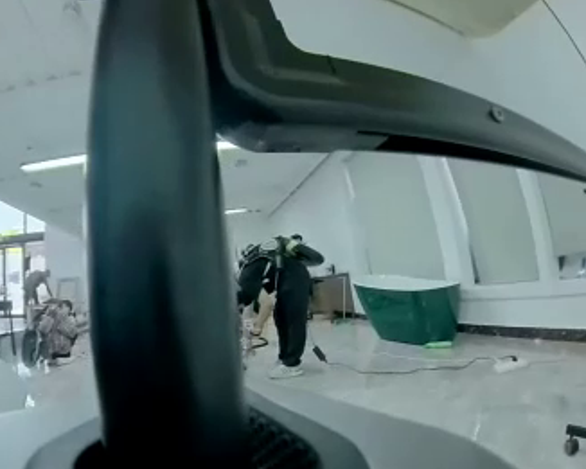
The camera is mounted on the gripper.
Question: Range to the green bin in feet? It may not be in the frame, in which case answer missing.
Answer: 7.6

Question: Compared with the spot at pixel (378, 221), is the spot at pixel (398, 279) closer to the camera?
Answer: yes

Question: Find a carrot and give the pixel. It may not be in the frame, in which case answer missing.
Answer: missing

